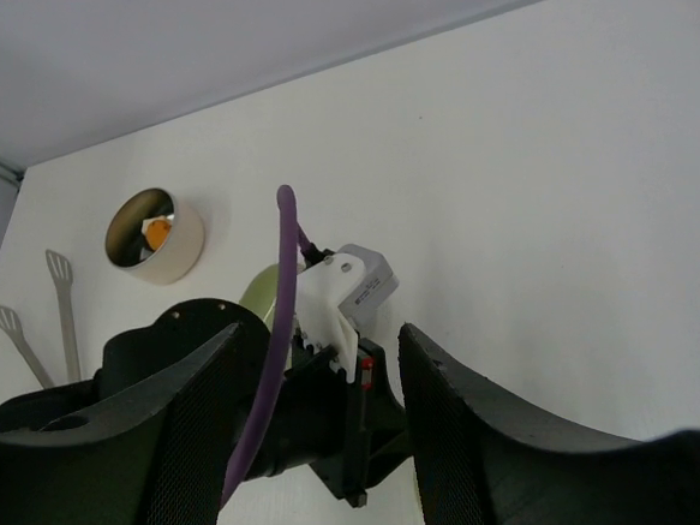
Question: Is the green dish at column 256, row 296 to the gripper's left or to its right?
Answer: Left!

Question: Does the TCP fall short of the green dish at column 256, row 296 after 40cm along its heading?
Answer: no

